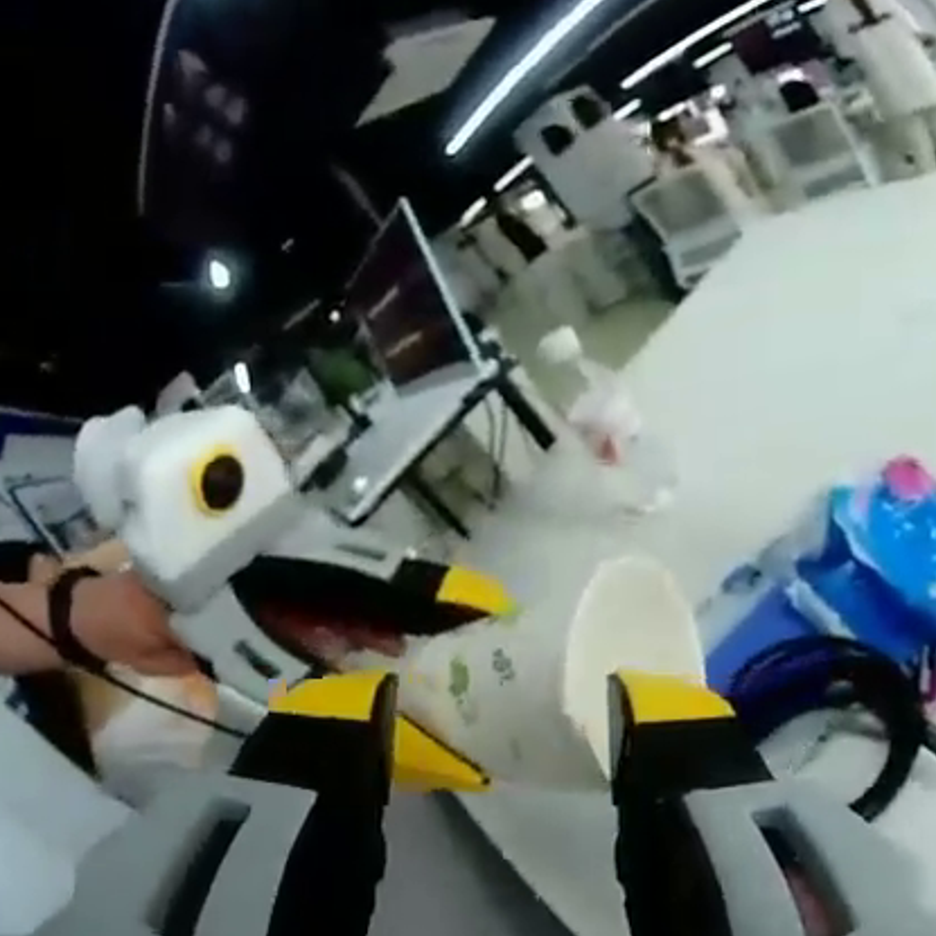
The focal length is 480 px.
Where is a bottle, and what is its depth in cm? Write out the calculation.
Location: (605, 416)
Endpoints: (580, 435), (632, 403)
Apparent span = sqrt((632 - 580)**2 + (435 - 403)**2) = 61 px
Actual span ~ 5.1 cm
Distance from the camera = focal length * actual span / apparent span = 480 * 5.1 / 61 = 40.1 cm
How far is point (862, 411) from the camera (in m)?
0.309
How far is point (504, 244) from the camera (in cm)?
425.1
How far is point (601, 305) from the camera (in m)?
3.852
